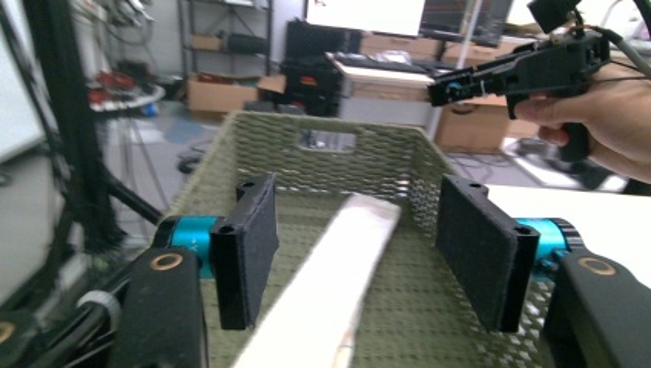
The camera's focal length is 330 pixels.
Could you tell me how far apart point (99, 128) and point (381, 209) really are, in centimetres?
Around 241.2 centimetres.
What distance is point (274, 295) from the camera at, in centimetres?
I'd estimate 32.5 centimetres.
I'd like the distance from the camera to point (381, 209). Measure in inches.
Close to 17.3 inches.
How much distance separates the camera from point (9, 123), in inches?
64.5 inches.
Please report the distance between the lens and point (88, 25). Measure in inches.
Looks like 95.5 inches.
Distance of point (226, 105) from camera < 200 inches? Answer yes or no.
Yes
